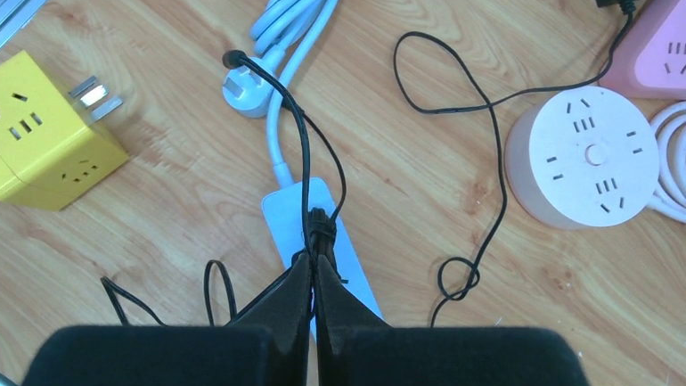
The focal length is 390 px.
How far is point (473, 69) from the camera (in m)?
0.293
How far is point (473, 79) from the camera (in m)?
0.282
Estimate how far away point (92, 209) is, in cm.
25.2
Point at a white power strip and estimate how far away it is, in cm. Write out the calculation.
Location: (582, 158)
Opposite edges: (507, 174), (655, 144)
Apparent size = sqrt((655 - 507)^2 + (174 - 144)^2) = 151 px
Physical size ≈ 10.4 cm
Distance from the camera = focal length * physical size / apparent size = 390 * 10.4 / 151 = 26.9 cm
